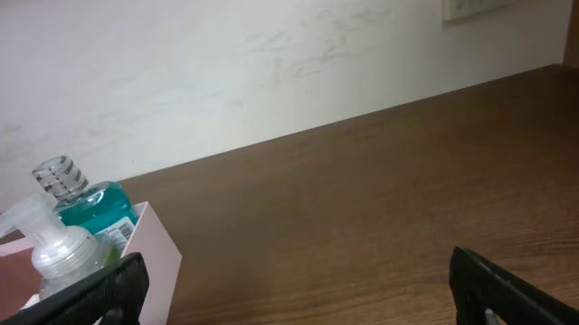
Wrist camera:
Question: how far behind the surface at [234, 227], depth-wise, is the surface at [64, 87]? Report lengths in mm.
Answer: 158mm.

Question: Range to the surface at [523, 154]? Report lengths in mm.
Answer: 373mm.

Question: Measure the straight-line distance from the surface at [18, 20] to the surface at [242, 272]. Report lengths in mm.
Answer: 582mm.

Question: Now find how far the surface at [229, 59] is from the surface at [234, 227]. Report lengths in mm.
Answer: 324mm.

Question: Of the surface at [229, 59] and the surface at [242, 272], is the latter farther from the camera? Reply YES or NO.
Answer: NO.

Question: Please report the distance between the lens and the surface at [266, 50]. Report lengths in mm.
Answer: 548mm.

